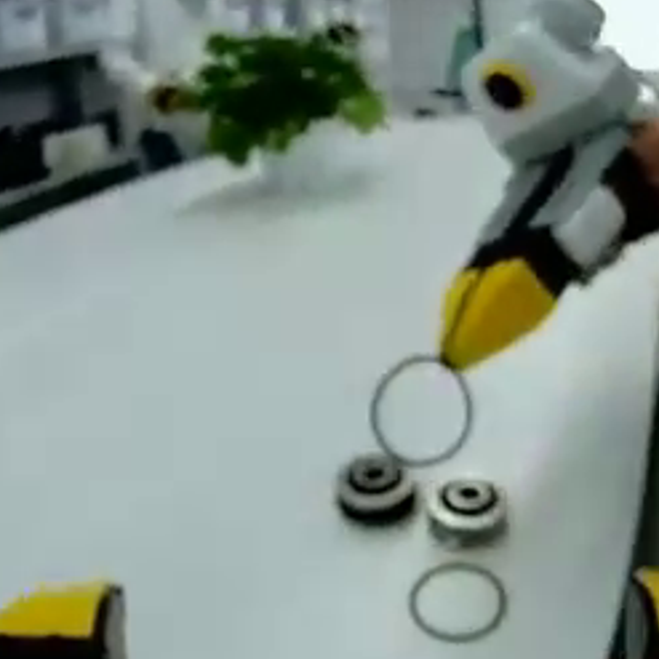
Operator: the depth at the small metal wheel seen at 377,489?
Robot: approx. 11.1 inches
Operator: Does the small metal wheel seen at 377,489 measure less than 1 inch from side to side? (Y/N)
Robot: N
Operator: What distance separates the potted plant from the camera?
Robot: approx. 33.3 inches
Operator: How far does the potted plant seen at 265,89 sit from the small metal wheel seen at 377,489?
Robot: approx. 29.4 inches
